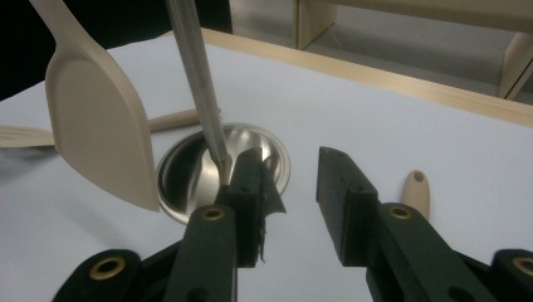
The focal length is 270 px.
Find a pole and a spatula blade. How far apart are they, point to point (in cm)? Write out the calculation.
Pole: at (197, 81), depth ≈ 21.7 cm
Spatula blade: at (99, 126), depth ≈ 15.6 cm
Offset in the image plane ≈ 5.9 cm
Depth offset = 21.7 - 15.6 = 6.1 cm
Distance = sqrt(offset in the image plane^2 + depth offset^2) = sqrt(5.9^2 + 6.1^2) = 8.5 cm
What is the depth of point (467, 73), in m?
1.627
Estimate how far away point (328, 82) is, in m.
0.411
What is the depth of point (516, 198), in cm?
25.8
